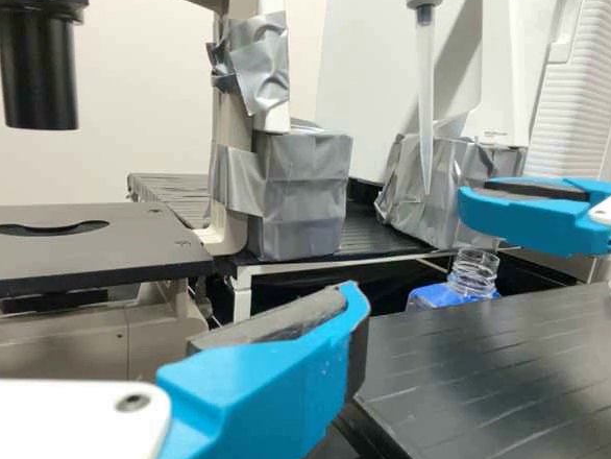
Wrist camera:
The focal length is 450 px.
Query: Hey, which is nearer the camera, the bottle at (473, 272) or the spot at (105, 7)?
Result: the bottle at (473, 272)
Query: Hey, which is nearer the camera, the spot at (2, 316) or the spot at (568, 448)?
Result: the spot at (568, 448)
Query: Hey, which is nearer the camera, the spot at (420, 357) or the spot at (201, 97)?
Result: the spot at (420, 357)
Query: How distant is the bottle at (473, 272) from the spot at (242, 228)? A rough figure will do.
Result: approx. 20 centimetres
Query: Tell me how far it is between the spot at (420, 357) and the spot at (215, 34). A rough figure will do.
Result: approx. 28 centimetres
Query: How far does the camera sit from the spot at (215, 34)? A rough figure will do.
Result: approx. 36 centimetres
Query: i need the depth for the spot at (242, 228)
A rough figure will do.
Result: approx. 39 centimetres
Query: how far away is the spot at (201, 97) from the spot at (568, 448)
A rough figure will do.
Result: approx. 110 centimetres
